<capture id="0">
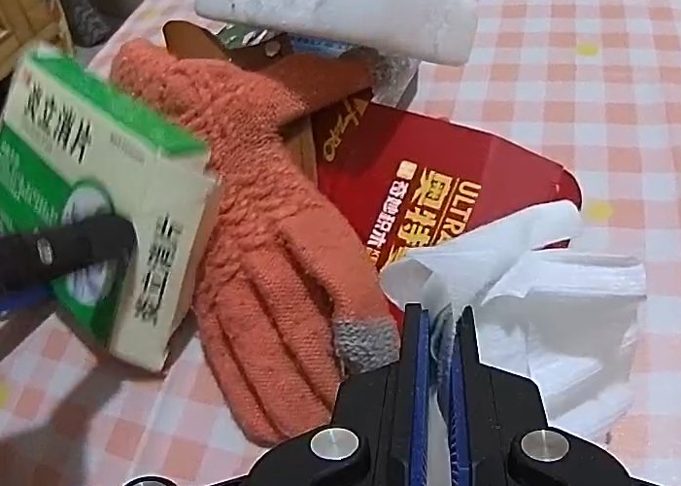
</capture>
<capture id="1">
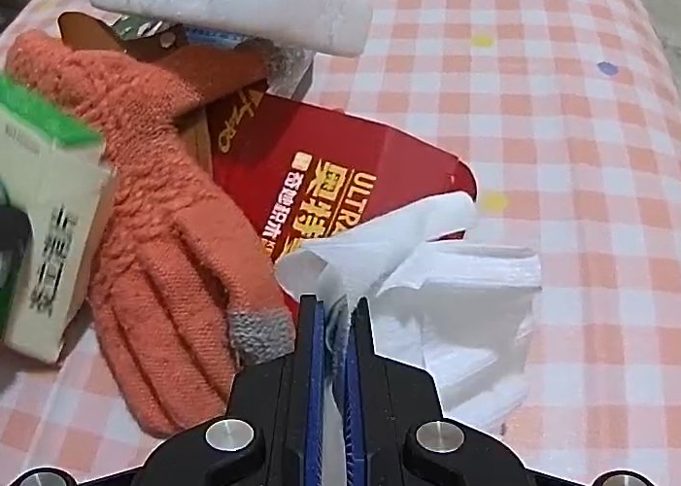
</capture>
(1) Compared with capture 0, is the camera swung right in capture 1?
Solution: Yes.
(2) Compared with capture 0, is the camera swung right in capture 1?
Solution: Yes.
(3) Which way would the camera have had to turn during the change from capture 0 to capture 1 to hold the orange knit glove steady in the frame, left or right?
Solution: Left.
